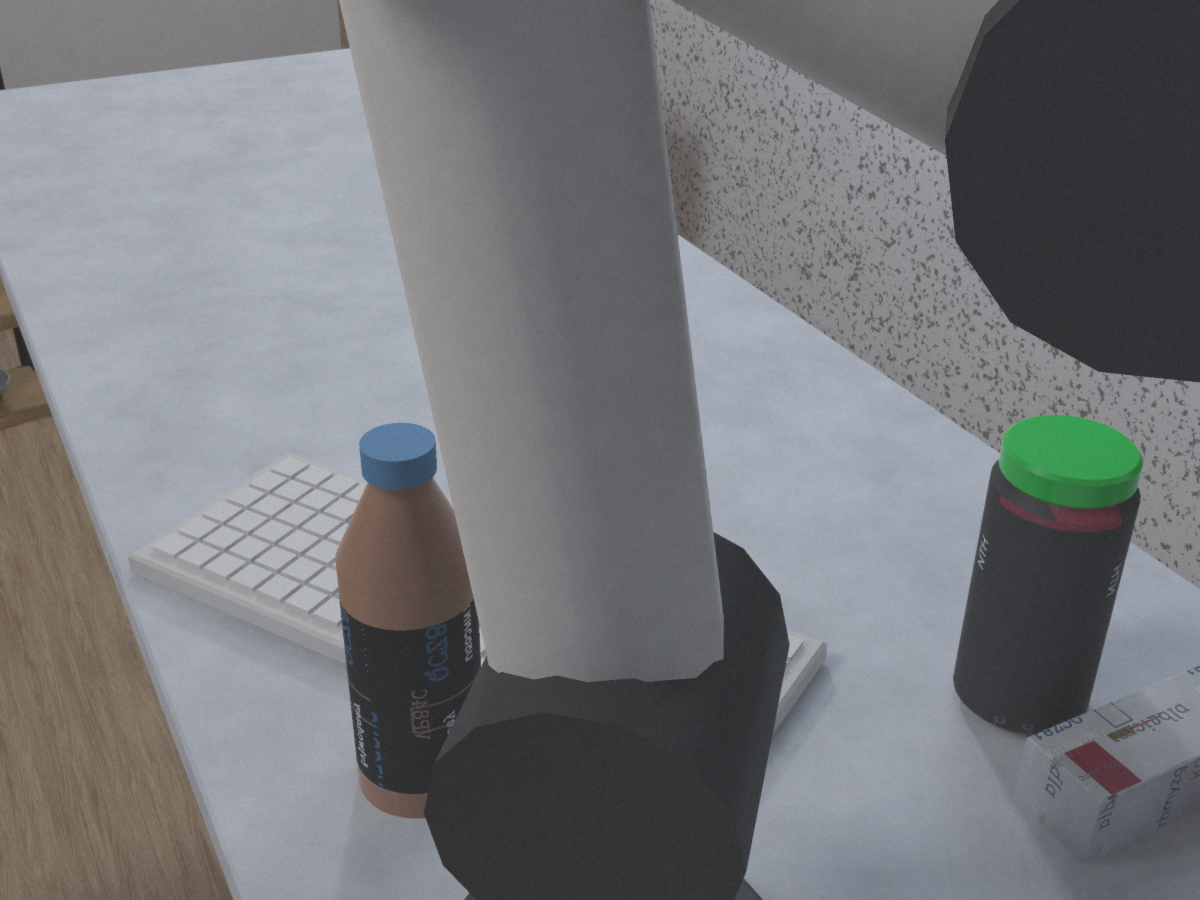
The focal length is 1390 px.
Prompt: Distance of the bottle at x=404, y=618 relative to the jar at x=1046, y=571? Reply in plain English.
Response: ~11.0in

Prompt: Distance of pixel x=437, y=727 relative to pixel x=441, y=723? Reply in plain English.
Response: ~0.1in

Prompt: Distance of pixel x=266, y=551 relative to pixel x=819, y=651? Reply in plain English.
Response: ~12.0in

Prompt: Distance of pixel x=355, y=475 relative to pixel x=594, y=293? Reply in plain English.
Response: ~21.2in

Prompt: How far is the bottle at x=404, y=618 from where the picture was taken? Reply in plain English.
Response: Somewhere near 21.9in.

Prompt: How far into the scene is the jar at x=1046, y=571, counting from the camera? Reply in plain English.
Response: I'd say 24.0in.

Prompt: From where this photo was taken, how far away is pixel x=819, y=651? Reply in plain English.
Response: I'd say 27.4in.

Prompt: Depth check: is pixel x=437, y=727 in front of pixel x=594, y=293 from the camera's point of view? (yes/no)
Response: No

